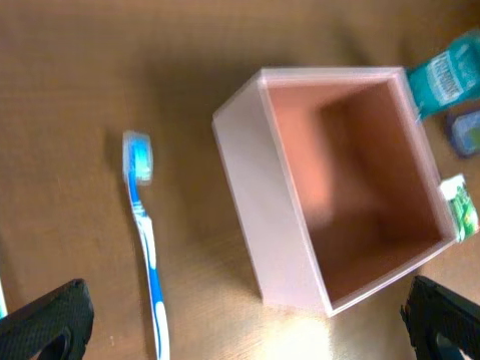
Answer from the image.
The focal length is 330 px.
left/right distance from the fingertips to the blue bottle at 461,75 0.26 m right
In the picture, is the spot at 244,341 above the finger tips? Nope
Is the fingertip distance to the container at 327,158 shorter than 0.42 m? Yep
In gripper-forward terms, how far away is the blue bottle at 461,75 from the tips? ~0.35 m
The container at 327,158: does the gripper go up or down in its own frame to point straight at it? Down
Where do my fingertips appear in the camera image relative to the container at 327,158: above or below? Below
